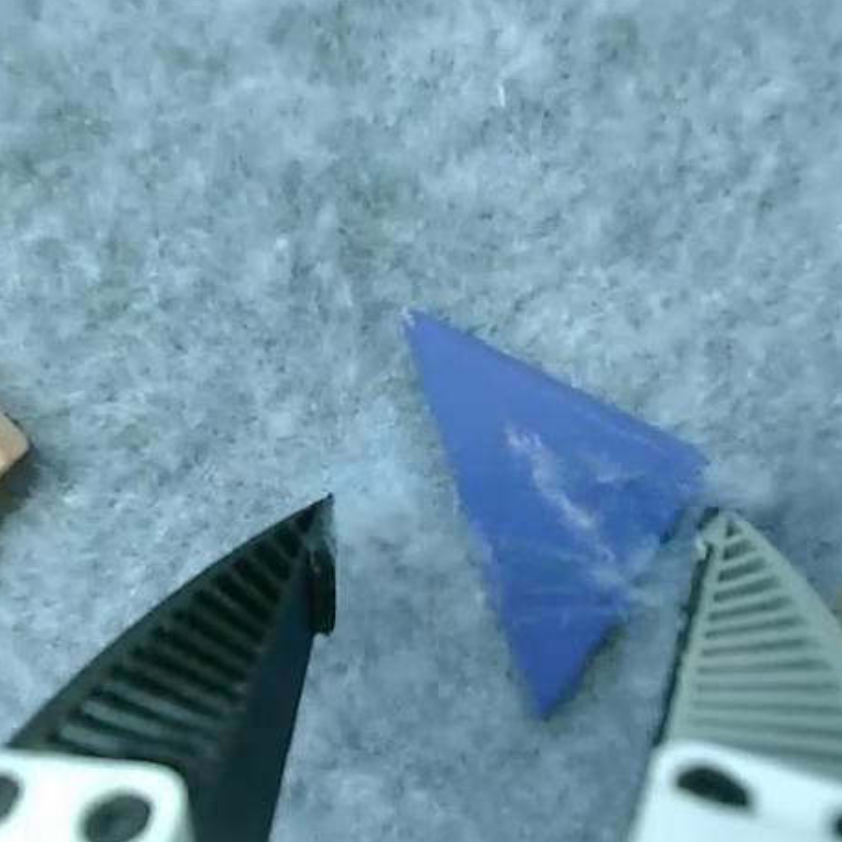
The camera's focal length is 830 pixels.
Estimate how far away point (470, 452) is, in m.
0.126
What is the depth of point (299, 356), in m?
0.123
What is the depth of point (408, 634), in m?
0.134
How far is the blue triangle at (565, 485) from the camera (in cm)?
12.5
